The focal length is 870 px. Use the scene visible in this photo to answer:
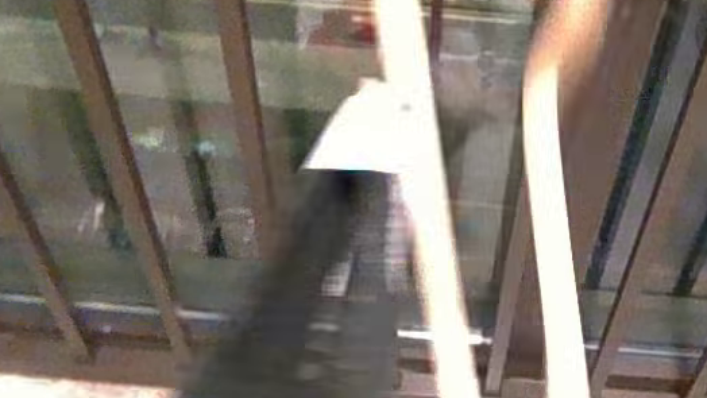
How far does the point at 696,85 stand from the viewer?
2.102ft

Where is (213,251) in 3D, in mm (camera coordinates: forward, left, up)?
(1018, 150, -57)

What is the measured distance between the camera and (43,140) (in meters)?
0.916

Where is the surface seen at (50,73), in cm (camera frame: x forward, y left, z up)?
(84.0, 26.7, 11.4)

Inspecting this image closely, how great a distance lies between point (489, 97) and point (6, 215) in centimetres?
52.6

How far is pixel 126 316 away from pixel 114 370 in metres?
0.067

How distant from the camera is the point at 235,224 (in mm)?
965

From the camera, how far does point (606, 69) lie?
0.661 metres

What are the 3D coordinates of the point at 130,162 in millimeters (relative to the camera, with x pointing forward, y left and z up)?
(882, 208, 36)

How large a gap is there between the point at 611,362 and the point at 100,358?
0.620 meters

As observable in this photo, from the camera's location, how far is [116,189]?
90.5cm

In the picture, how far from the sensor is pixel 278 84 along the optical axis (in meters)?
0.778

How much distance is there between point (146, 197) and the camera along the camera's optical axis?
3.062 feet

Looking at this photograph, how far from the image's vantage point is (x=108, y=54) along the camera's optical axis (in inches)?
31.47

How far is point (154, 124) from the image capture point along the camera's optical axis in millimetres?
863

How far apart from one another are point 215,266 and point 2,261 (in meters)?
0.251
